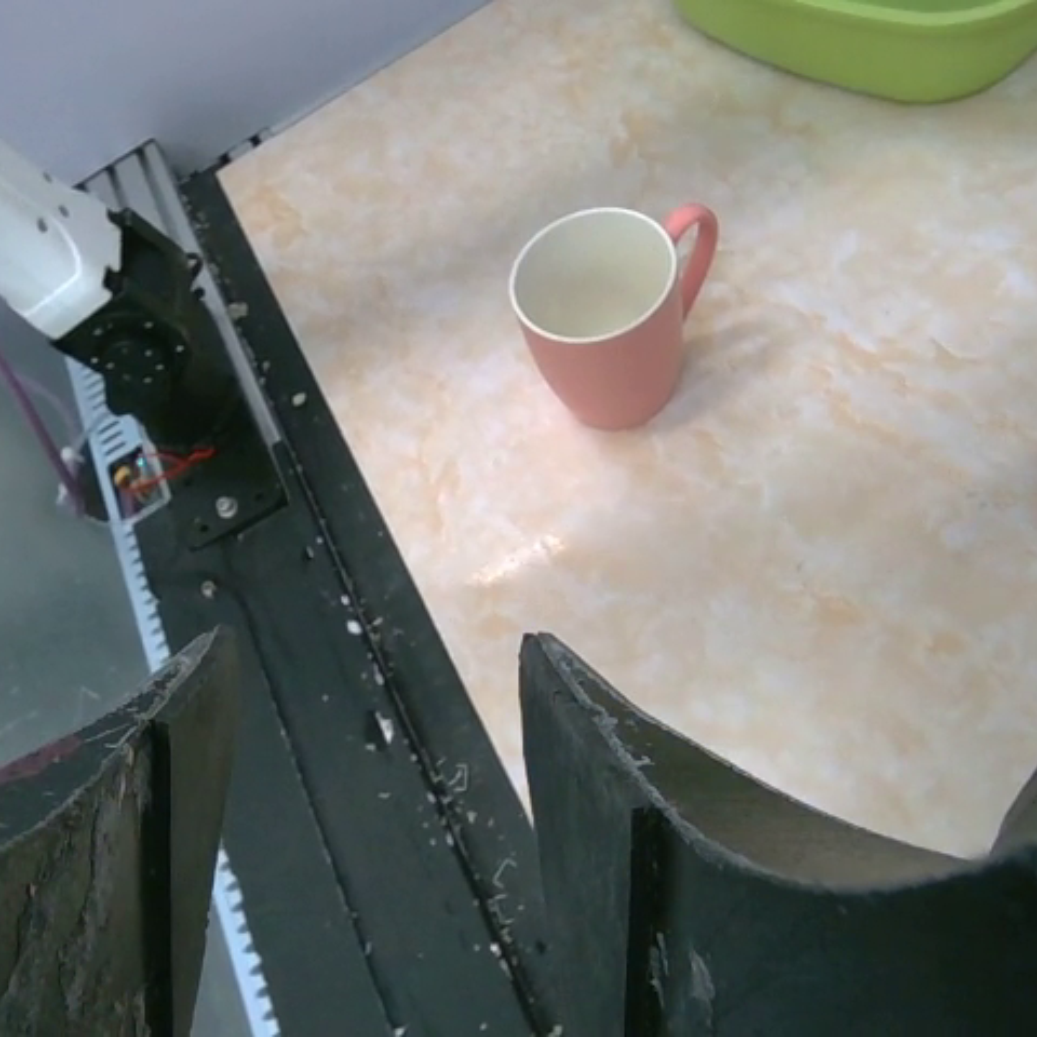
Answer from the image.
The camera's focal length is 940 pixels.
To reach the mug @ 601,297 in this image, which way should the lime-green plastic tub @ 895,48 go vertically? down
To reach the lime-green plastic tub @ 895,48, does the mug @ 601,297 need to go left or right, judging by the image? right
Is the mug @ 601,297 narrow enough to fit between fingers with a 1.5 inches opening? no
